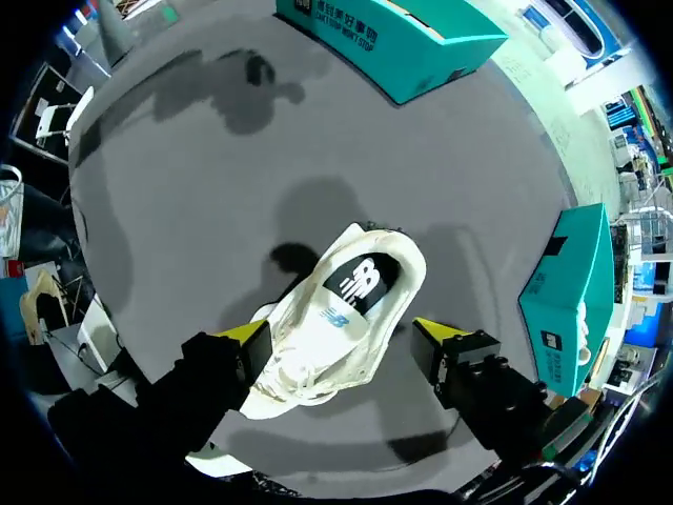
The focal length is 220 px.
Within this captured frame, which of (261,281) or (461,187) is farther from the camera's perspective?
(461,187)

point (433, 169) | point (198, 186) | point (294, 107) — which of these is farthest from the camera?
point (433, 169)

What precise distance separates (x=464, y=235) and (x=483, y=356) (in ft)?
0.908

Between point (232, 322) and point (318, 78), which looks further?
point (318, 78)

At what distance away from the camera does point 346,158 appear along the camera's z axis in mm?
280

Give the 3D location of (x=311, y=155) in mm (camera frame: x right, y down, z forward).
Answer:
(-39, -113, 274)

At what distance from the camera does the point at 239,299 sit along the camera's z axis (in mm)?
254

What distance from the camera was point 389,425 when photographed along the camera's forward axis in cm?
27.3

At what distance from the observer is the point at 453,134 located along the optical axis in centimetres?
30.6

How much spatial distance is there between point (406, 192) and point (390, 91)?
0.164 meters

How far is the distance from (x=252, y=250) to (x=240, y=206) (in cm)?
5.8

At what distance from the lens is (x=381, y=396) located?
0.898ft

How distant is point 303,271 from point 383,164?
176 mm

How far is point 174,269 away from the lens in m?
0.241

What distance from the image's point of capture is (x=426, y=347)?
3.54 inches

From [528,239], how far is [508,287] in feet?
0.362

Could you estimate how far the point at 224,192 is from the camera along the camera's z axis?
0.842 feet

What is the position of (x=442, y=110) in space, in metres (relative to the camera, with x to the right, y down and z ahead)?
(0.172, -0.224, 0.305)

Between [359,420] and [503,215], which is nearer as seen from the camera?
[359,420]

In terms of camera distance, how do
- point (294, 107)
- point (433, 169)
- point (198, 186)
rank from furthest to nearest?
1. point (433, 169)
2. point (294, 107)
3. point (198, 186)

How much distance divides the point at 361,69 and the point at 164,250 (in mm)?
409

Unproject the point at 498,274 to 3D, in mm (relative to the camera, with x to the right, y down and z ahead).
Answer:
(267, 54, 308)

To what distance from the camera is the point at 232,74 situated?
26.1cm
